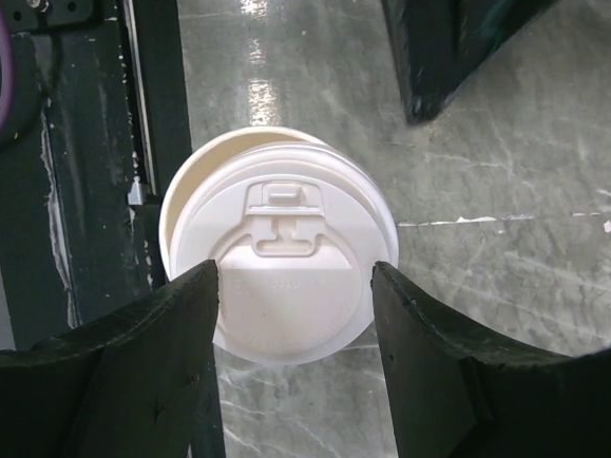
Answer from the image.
the spot at pixel (270, 452) depth estimate (millimetres) = 299
lens-to-spot at pixel (123, 152) distance (millimetres) = 283
the spot at pixel (551, 254) depth (from camera) (millimetres) = 251
the spot at pixel (301, 388) depth estimate (millimetres) = 288
straight-line distance the spot at pixel (277, 246) to the spot at pixel (301, 388) (millimetres) = 173
the spot at pixel (524, 304)/the spot at pixel (277, 246) farther from lens = spot at pixel (524, 304)
the spot at pixel (517, 232) distance from lens (millimetres) = 252
